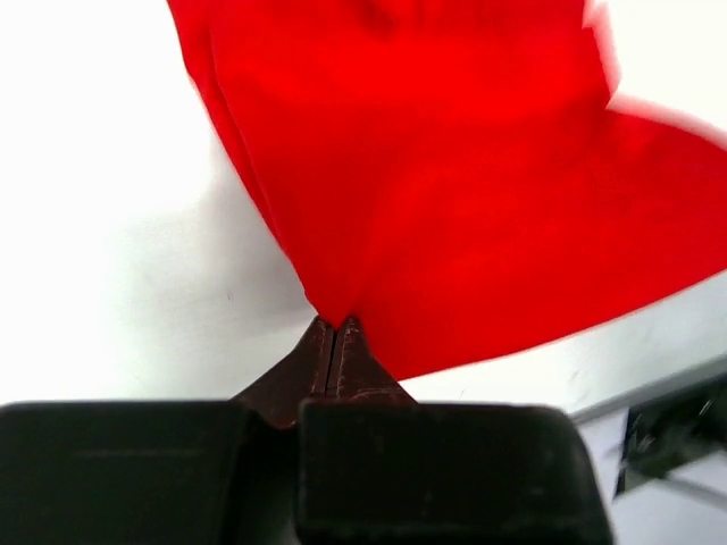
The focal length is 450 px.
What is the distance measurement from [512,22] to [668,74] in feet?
0.449

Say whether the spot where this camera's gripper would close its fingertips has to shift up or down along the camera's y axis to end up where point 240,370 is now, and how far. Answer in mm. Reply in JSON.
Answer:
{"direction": "down", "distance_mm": 46}

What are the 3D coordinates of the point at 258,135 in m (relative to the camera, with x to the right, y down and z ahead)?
(-0.053, -0.077, 0.243)

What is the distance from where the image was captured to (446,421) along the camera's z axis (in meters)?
0.034

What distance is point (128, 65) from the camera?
0.729 feet

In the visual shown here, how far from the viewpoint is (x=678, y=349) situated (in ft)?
1.367

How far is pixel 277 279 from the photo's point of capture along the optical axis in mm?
282

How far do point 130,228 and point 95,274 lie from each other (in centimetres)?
3.3

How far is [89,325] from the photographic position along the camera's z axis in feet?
0.851

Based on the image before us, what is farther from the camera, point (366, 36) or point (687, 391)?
point (687, 391)

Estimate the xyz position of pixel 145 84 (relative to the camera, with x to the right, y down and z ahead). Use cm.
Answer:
(-10.7, -9.9, 22.7)

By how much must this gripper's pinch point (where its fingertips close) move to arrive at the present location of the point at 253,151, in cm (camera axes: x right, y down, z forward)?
(-5.0, -8.6, 9.5)

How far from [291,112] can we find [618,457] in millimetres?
448

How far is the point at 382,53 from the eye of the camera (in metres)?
0.247

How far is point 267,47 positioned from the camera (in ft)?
0.750

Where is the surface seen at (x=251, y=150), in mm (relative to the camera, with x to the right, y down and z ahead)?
(-57, -69, 244)

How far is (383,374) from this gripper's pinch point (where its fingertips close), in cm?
5.6

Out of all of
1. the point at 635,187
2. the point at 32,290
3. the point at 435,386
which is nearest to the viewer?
the point at 32,290

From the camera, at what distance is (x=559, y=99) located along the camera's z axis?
28.5 cm

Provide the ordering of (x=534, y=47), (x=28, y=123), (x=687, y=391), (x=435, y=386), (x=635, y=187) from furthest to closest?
1. (x=687, y=391)
2. (x=435, y=386)
3. (x=635, y=187)
4. (x=534, y=47)
5. (x=28, y=123)

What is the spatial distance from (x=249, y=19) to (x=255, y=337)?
183 mm

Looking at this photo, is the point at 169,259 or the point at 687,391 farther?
the point at 687,391

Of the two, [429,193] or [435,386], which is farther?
[435,386]

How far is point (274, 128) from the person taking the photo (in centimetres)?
24.4

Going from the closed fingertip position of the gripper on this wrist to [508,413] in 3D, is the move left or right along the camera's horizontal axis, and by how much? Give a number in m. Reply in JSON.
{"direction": "right", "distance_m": 0.017}

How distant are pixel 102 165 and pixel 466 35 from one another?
8.46 inches

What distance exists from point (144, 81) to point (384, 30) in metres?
0.129
